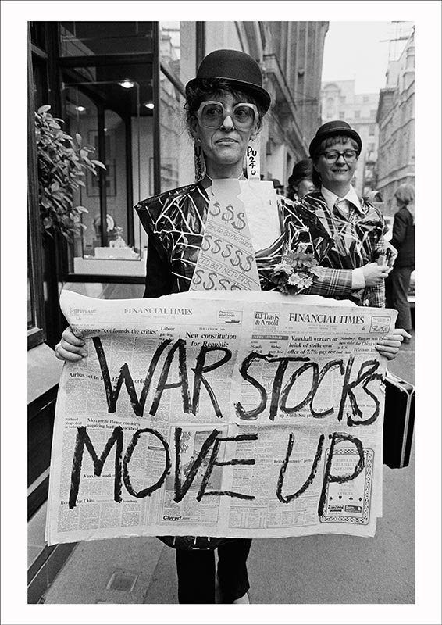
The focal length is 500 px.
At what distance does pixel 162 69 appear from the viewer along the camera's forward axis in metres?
4.64

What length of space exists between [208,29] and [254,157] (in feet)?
16.7

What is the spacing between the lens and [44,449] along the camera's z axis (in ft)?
7.73

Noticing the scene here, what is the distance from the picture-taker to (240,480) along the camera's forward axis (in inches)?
54.9

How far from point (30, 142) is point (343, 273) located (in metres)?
1.55

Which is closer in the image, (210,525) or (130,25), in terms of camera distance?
(210,525)

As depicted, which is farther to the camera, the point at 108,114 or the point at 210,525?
the point at 108,114

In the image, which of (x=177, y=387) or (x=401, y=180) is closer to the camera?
(x=177, y=387)

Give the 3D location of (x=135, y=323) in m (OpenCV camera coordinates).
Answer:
(-0.22, 0.03, 1.28)

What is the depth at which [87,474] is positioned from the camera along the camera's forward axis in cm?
135

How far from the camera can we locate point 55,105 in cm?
416

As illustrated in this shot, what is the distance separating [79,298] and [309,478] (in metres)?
0.81

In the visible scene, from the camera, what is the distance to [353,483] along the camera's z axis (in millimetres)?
1434

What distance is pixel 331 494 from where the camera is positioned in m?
1.43

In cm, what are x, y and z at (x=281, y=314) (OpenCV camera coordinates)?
(16, 1, 129)

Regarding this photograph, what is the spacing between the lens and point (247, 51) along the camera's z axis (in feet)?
26.3

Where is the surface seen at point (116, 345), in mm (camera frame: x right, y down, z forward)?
(-274, 87, 1312)

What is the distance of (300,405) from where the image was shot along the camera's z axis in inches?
54.9

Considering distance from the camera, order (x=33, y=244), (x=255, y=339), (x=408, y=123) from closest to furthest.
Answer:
(x=255, y=339), (x=33, y=244), (x=408, y=123)

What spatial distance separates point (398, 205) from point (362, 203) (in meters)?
3.80

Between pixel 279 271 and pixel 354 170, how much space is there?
121 cm

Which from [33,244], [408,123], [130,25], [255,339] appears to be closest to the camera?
[255,339]

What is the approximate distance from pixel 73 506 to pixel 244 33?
7732 millimetres
